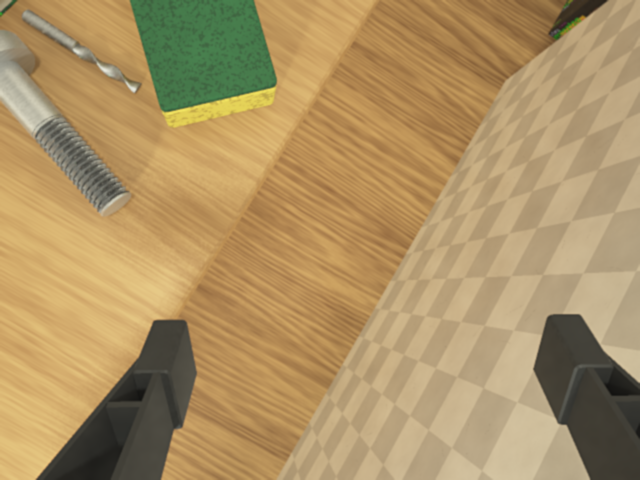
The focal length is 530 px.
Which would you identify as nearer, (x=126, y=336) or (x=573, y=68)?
(x=126, y=336)

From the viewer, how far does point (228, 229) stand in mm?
312

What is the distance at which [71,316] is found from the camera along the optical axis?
295 millimetres

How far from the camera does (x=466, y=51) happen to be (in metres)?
1.07

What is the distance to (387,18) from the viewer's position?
3.436 feet

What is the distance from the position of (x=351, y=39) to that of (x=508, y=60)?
0.86 meters

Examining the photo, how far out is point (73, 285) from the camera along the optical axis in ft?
0.97

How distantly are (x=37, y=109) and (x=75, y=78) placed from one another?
0.135 feet

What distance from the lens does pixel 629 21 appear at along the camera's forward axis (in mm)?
654

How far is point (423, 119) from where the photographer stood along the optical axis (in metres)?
1.04

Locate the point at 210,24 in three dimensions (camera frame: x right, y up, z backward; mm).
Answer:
(-59, 115, -285)

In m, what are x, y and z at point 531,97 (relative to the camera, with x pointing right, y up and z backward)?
(0.336, 0.226, -0.847)

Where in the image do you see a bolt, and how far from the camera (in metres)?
(54, 129), 0.275 metres

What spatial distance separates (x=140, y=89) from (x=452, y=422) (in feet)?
1.27

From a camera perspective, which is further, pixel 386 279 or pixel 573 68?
pixel 386 279

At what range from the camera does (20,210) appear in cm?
29.5

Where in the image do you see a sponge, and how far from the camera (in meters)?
[205,57], 0.284 meters

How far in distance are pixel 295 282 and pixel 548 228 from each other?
0.53m

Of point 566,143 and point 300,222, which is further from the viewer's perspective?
point 300,222
